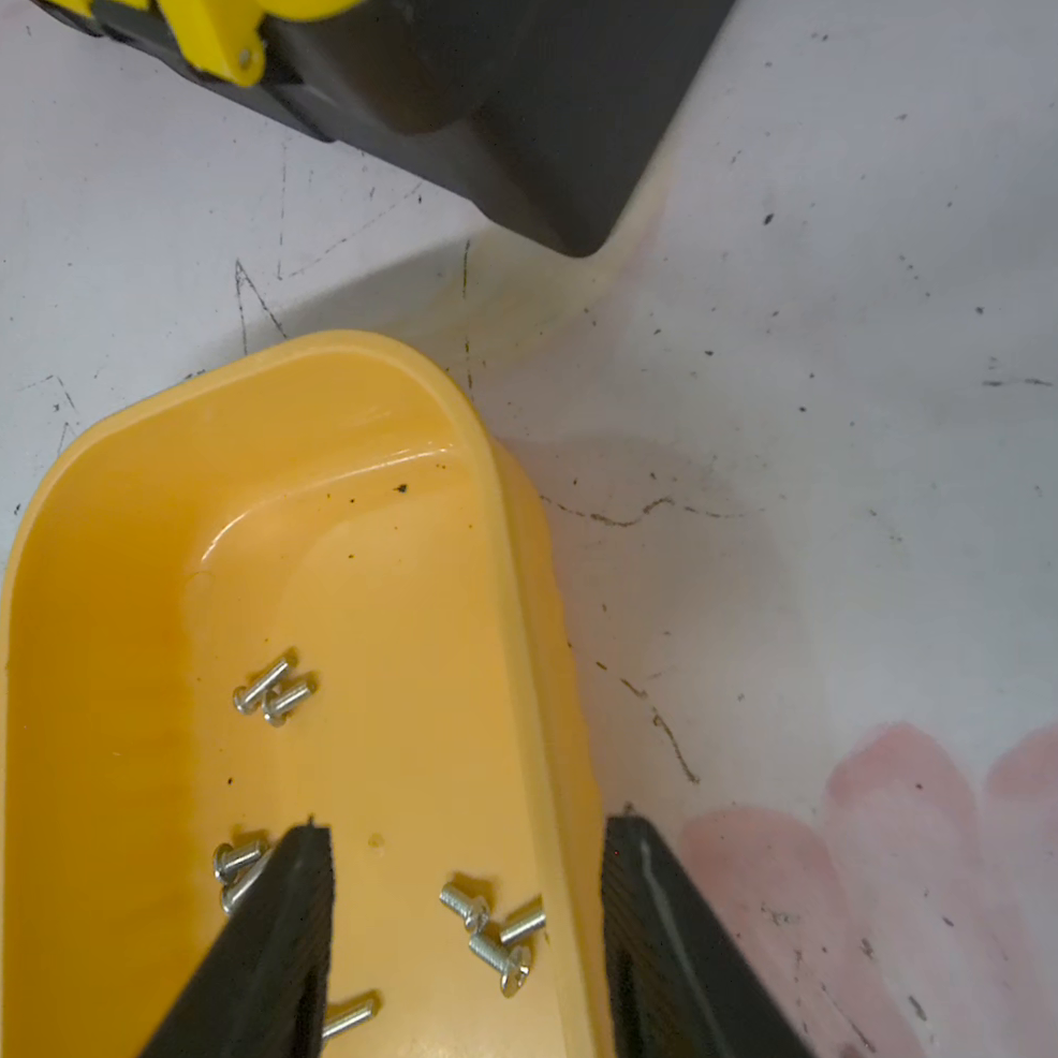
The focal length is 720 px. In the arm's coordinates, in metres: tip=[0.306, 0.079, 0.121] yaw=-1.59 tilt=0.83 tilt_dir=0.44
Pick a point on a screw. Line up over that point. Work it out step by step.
Screw: pixel (508, 957)
Where the gripper would land: (562, 804)
Error right in the picture ≈ -0.036 m
Error up in the picture ≈ -0.047 m
Picture right, in the arm's axes = (cos(yaw), sin(yaw)) = (cos(-1.59), sin(-1.59)) = (-0.019, -1.000)
Picture up, in the arm's axes = (-sin(yaw), cos(yaw)) = (1.000, -0.019)
Move = error right × picture right + error up × picture up = -0.036 × (-0.019, -1.000) + (-0.047) × (1.000, -0.019) = (-0.046, 0.037) m
Goal = tip + move = (0.306, 0.079) + (-0.046, 0.037) = (0.260, 0.116) m
Distance to move = √((-0.046)² + 0.037²) = 0.059 m
Lined up already (within 0.02 m)? 0.059 ≥ 0.02, so no
